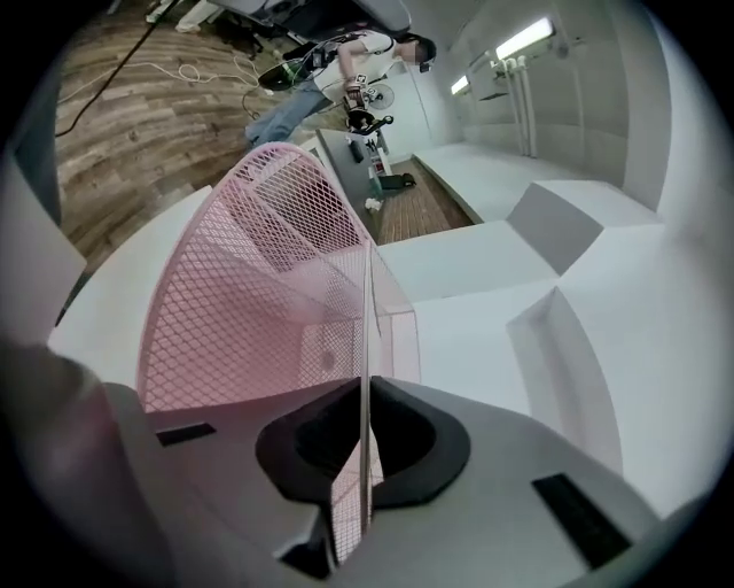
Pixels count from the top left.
closer to camera: the point at (424, 187) or the point at (434, 224)? Answer in JSON.

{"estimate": "point at (434, 224)"}

Of the point at (424, 214) and the point at (381, 180), which sits deeper in the scene? Answer in JSON.

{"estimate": "point at (381, 180)"}

Say whether the point at (450, 242) sits closer to the lens than the point at (411, 192) does. Answer in JSON.

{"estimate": true}

The point at (411, 192) to the point at (381, 180), how far (m)? No need to be exact. Answer in JSON.

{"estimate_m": 0.6}

depth from camera for the point at (445, 306)
Answer in m. No need to be exact. Answer in JSON.

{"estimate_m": 0.5}

how far the point at (424, 187) from the point at (445, 306)
Answer in m. No need to be exact. Answer in JSON.

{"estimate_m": 2.0}

Could you work out the distance between the point at (450, 242) and the point at (424, 214) (m)? No need to be exact. Answer in JSON.

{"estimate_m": 0.9}

